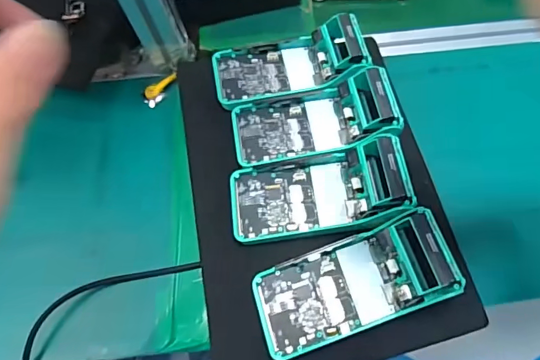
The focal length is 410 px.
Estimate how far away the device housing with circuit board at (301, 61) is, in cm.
47.2
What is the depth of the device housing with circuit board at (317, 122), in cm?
43.6
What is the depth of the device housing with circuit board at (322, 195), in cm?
40.0
